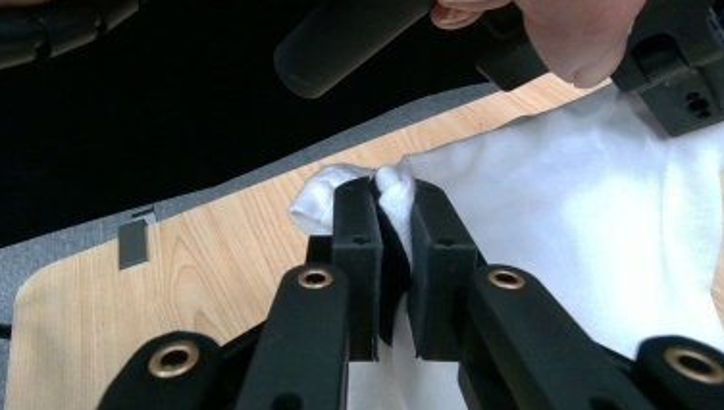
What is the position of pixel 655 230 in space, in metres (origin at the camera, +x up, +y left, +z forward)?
(-0.007, -0.081, 0.118)

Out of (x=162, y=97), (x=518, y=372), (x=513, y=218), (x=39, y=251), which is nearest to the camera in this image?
(x=518, y=372)

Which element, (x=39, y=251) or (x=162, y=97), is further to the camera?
(x=39, y=251)

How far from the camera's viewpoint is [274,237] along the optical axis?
32.1cm

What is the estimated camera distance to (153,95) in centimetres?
81.4

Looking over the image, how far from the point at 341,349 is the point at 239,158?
1.028 meters

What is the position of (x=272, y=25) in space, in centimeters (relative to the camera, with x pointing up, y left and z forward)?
(35.6, 17.8, 81.4)

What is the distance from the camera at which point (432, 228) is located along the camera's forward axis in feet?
0.275

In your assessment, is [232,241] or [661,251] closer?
[661,251]

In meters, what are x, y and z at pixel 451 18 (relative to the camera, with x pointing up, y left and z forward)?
(0.054, -0.026, 0.120)

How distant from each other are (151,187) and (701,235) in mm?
1056

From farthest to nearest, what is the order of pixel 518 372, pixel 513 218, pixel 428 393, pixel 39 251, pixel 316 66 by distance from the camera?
pixel 39 251 > pixel 316 66 > pixel 513 218 > pixel 428 393 > pixel 518 372

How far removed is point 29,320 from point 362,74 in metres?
0.861

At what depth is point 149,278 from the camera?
0.983 feet

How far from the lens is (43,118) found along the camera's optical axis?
2.498 feet

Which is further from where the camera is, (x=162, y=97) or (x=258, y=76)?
(x=258, y=76)

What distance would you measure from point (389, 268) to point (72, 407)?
0.256 m

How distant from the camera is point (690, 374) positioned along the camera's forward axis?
0.183ft

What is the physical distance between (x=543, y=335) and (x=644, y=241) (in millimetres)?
75

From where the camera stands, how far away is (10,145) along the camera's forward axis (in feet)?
2.541

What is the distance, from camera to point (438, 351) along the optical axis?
8.2 cm

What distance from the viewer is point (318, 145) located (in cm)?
110.8
